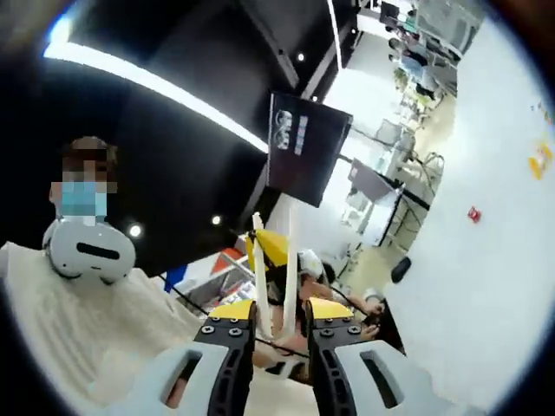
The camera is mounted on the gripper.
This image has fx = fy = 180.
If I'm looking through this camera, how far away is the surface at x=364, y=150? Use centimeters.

406

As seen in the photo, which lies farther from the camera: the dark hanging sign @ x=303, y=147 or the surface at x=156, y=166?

surface at x=156, y=166

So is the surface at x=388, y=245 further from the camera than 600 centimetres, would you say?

no

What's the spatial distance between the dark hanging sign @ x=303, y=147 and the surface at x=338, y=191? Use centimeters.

374

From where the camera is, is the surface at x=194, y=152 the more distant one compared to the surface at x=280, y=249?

yes

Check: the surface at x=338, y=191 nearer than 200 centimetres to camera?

no

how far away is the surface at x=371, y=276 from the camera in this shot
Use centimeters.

255

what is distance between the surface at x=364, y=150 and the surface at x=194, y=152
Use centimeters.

383

